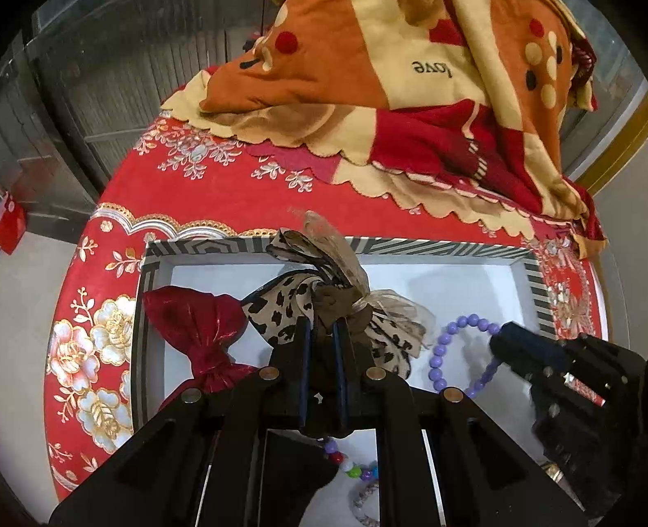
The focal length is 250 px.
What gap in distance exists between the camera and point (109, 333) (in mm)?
137

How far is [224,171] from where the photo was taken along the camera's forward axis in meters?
0.213

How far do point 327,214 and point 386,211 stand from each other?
0.180 feet

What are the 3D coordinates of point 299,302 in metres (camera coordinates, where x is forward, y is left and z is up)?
(0.128, 0.013, -0.020)

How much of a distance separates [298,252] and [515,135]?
0.335m

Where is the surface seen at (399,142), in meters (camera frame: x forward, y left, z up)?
(0.227, -0.077, 0.123)

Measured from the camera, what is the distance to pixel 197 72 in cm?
38.7

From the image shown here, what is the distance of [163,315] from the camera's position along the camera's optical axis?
0.124m

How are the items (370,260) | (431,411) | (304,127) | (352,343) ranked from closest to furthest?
(431,411) → (352,343) → (370,260) → (304,127)

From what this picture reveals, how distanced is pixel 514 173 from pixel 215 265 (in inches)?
15.10

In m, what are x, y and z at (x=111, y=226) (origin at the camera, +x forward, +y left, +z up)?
(0.164, 0.189, 0.034)

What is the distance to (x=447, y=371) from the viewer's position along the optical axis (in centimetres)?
16.5

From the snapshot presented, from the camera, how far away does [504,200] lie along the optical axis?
0.257m

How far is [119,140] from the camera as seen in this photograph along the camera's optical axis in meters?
0.539

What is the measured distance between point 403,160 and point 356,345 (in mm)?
207

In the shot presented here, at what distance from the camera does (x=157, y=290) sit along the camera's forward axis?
0.127 m

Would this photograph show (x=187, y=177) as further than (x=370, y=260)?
Yes

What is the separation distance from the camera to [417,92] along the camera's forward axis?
9.37 inches

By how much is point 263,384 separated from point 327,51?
0.997 ft

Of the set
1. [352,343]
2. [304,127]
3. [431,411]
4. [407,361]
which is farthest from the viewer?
[304,127]

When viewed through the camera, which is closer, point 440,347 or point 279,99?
point 440,347

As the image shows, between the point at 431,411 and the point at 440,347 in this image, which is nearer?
the point at 431,411

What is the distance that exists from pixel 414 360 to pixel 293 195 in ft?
0.542
